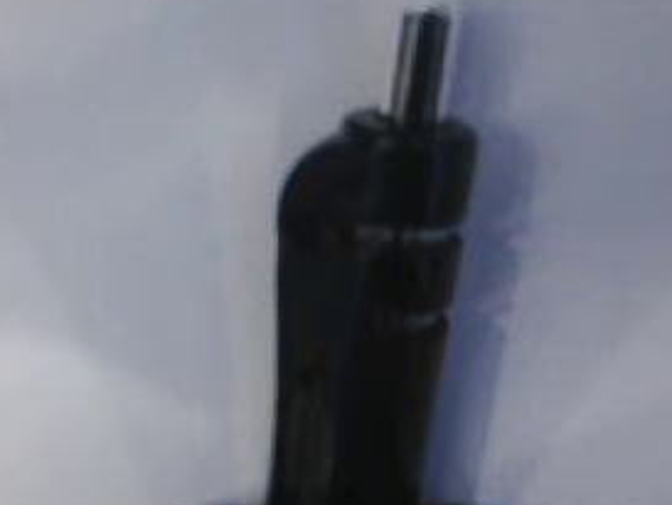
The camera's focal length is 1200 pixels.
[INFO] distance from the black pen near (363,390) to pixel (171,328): 2.2 cm
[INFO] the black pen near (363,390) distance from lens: 10.3 cm
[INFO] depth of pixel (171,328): 11.4 cm
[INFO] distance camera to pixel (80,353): 11.6 cm
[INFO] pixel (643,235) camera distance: 10.6 cm
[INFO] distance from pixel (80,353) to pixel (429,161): 4.1 cm
